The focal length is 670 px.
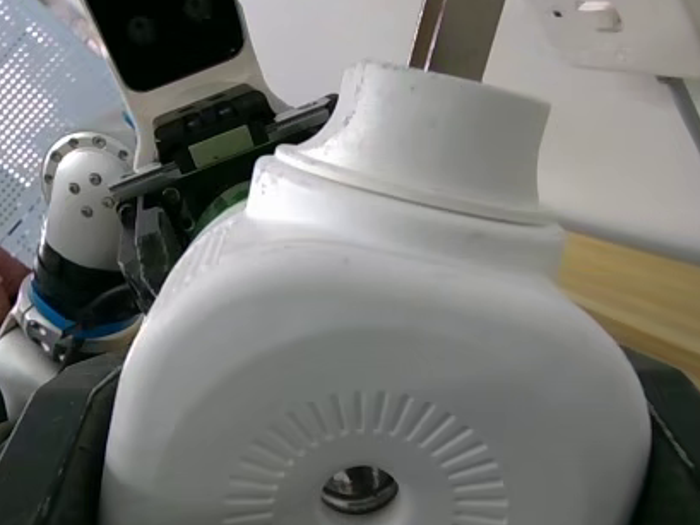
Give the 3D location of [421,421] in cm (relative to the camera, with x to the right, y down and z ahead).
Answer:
(0.7, 1.6, 6.8)

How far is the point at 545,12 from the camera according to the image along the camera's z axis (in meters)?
0.315

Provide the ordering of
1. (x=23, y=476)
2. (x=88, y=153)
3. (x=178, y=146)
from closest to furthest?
(x=23, y=476)
(x=178, y=146)
(x=88, y=153)

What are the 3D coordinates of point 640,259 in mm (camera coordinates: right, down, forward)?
(199, -2, 480)

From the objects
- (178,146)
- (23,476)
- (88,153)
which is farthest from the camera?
(88,153)

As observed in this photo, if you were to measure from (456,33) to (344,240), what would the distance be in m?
0.031

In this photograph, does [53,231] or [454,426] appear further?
[53,231]

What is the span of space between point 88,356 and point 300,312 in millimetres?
320

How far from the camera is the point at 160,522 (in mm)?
67

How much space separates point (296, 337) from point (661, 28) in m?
0.259

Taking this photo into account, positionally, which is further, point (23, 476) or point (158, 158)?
point (158, 158)

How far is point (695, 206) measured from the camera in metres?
0.407

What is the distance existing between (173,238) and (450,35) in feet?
0.442

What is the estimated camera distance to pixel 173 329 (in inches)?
2.56

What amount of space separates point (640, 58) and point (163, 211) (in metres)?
0.212

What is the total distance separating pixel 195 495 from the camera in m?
0.067

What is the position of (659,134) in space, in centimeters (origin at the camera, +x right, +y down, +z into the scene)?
(16.6, -6.9, 37.8)

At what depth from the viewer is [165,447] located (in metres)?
0.066

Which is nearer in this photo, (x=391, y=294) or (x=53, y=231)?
(x=391, y=294)

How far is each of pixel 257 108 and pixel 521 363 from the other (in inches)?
6.10

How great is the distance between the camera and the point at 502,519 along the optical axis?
7.1 centimetres

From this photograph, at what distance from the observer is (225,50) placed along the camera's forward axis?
0.669 feet

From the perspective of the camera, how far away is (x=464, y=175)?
2.77 inches
